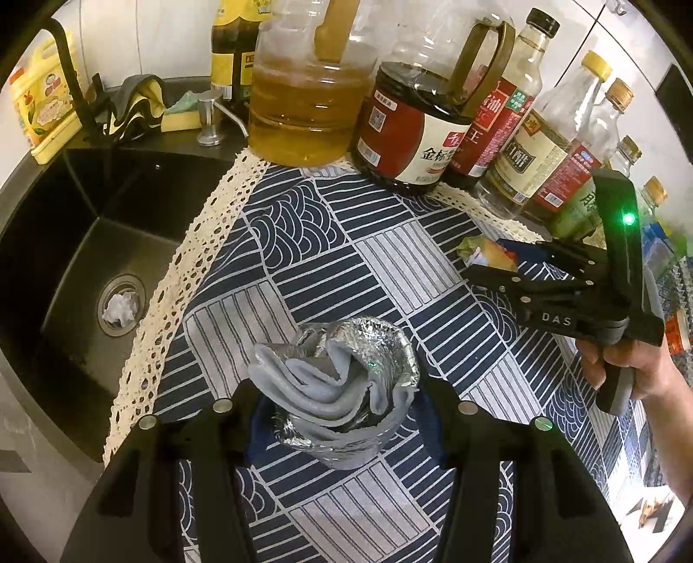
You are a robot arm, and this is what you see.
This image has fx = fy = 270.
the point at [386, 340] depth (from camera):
90 mm
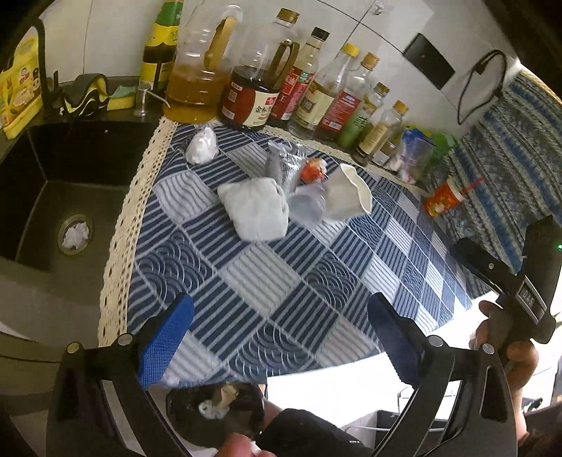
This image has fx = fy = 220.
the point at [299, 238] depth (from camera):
313 mm
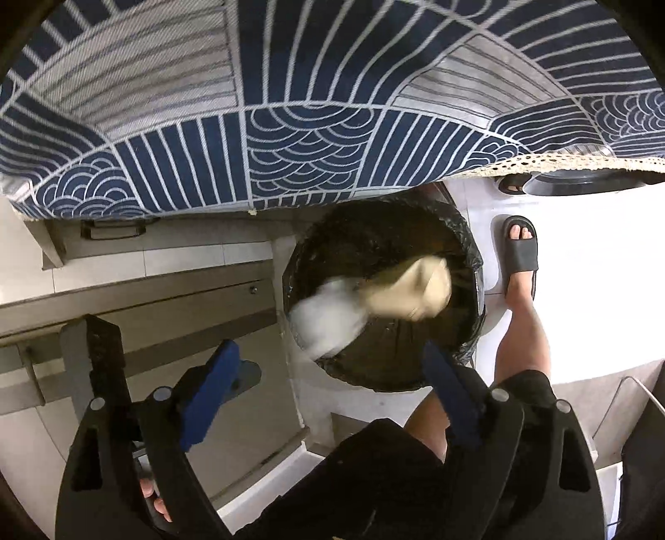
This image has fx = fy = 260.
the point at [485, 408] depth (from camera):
64 mm
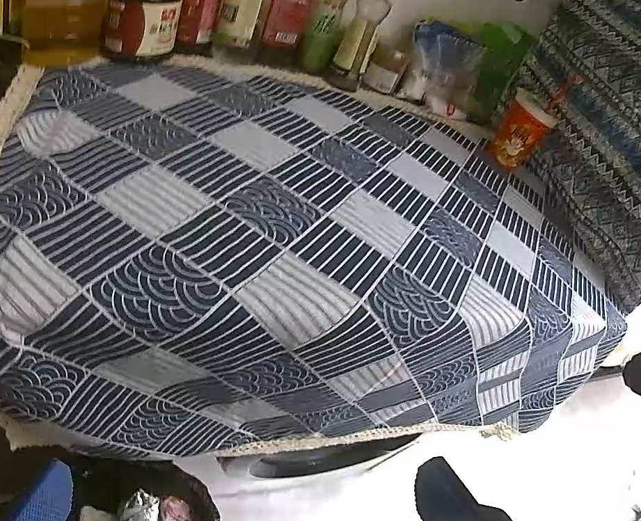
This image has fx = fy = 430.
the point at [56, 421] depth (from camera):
309 mm
